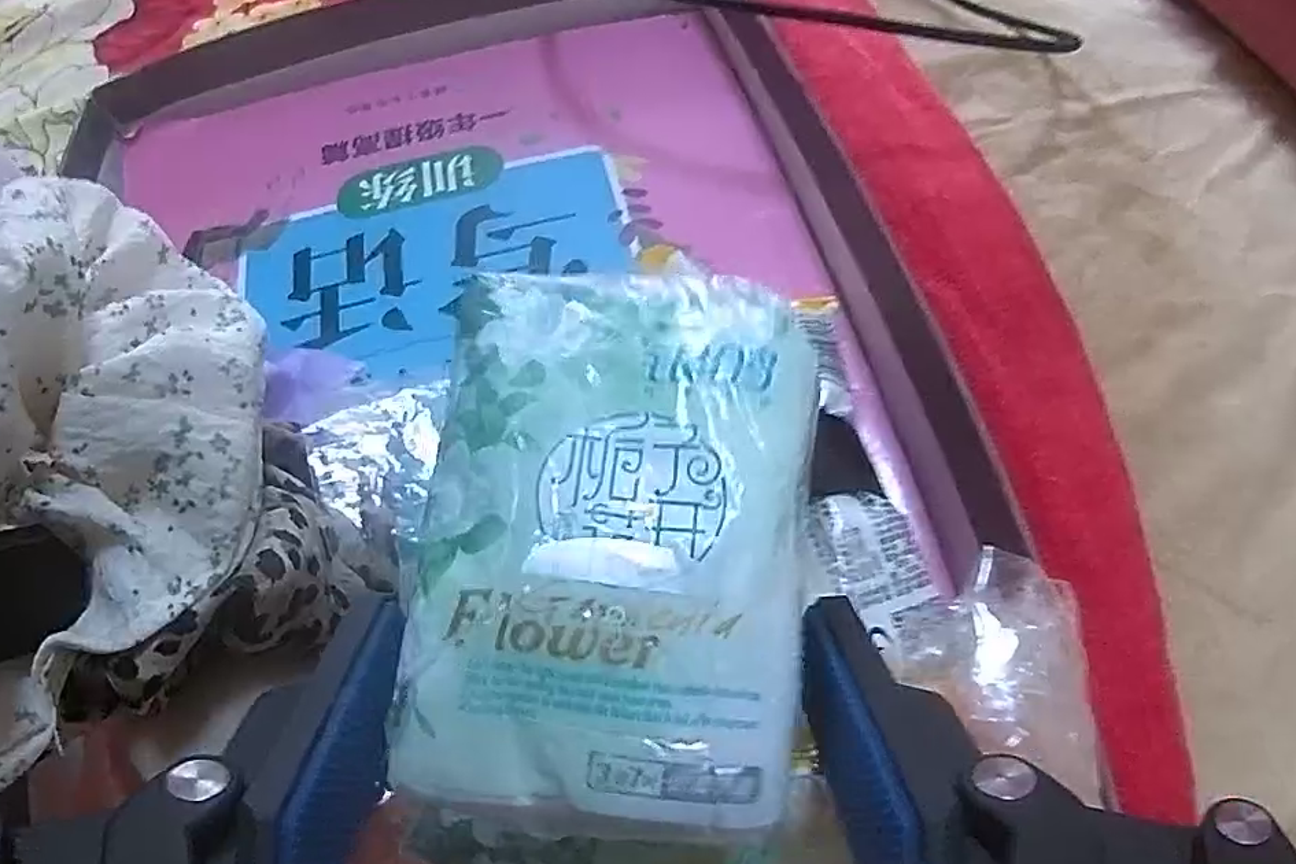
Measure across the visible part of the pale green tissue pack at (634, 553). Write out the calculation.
Real span ≈ 5.2 cm
Edges: (419, 539), (803, 564)
Span in pixels = √((803 − 419)² + (564 − 539)²) = 385 px
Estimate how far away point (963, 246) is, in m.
0.206
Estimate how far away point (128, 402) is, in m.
0.113
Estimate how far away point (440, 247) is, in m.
0.232
